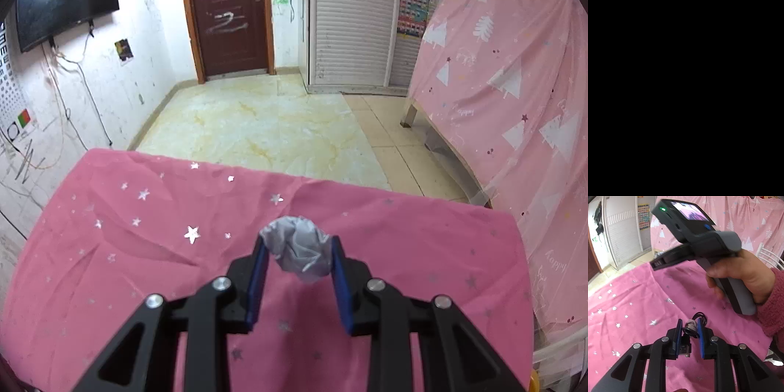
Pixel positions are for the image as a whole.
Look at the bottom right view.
From where the picture was taken, the pink cloth @ (621, 304) is about 6.4 inches away.
From the USB plug @ (685, 351) to the pink cloth @ (621, 304) it is 6.4 inches.
The estimated depth of the surface at (748, 332) from the camera is 5.0 inches.
